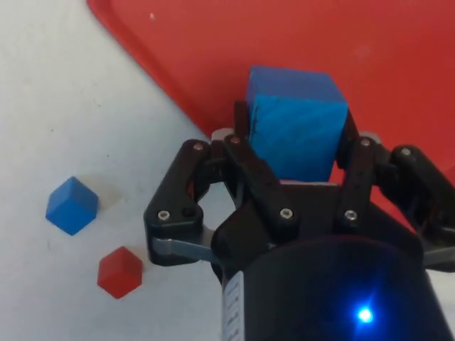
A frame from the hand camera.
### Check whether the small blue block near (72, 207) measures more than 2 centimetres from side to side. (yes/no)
yes

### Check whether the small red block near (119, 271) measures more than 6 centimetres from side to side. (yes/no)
no

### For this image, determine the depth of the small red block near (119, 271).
roughly 37.3 centimetres

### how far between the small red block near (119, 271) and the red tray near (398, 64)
roughly 28.4 centimetres

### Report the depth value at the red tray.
roughly 33.7 centimetres

